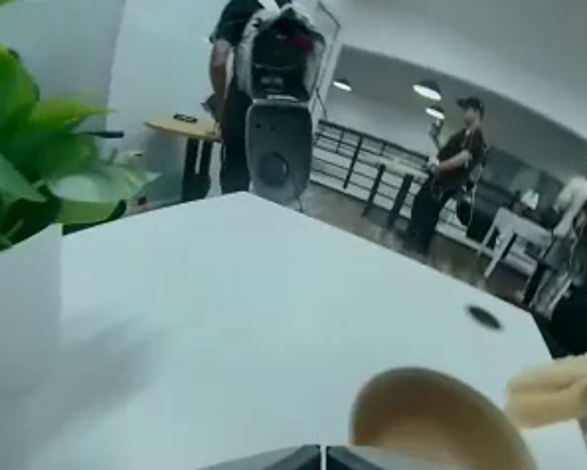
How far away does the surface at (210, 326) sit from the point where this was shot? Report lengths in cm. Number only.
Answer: 23.1
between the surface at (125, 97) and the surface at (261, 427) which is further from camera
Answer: surface at (125, 97)
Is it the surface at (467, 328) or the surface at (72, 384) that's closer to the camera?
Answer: surface at (72, 384)
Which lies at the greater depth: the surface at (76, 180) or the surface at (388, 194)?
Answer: surface at (388, 194)
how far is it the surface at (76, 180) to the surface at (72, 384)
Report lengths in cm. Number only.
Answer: 12.2
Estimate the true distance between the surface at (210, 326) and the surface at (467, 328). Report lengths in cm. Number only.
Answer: 30.6
